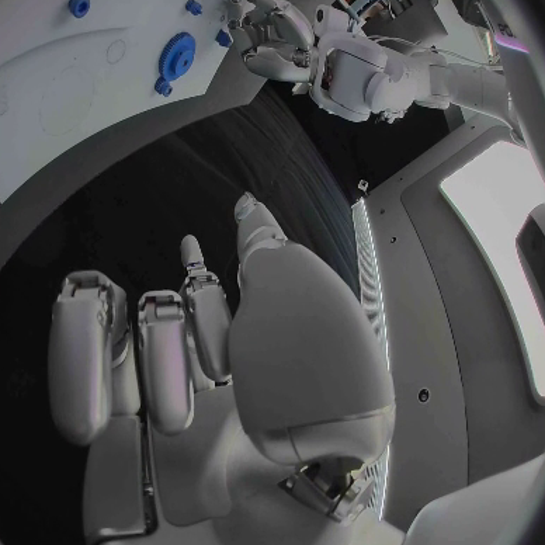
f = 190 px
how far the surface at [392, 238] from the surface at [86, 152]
Approximately 247.6 centimetres.

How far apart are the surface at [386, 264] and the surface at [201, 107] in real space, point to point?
Approximately 202.3 centimetres.

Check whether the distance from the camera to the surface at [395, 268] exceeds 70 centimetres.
Yes.

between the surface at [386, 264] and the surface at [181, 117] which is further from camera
The surface at [386, 264].

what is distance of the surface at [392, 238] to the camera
Approximately 199.1 centimetres.

